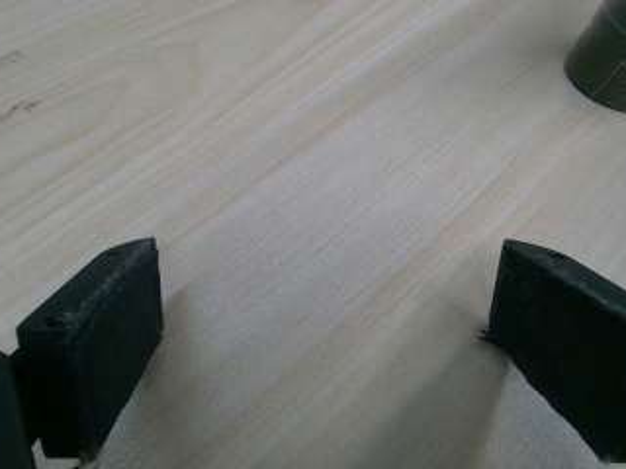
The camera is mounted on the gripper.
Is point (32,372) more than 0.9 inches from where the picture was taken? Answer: yes
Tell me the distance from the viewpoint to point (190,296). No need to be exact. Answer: The camera sees point (190,296) at a depth of 4 inches.
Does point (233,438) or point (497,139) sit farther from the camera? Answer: Between point (233,438) and point (497,139), the more distant from the lens is point (497,139).
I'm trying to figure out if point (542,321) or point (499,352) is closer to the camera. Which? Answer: Of point (542,321) and point (499,352), the one in front from the camera's view is point (542,321).
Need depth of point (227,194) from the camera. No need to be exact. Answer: Along the camera's viewing axis, point (227,194) is 5 inches out.
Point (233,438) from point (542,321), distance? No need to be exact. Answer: Straight-line distance, point (233,438) to point (542,321): 3 inches.
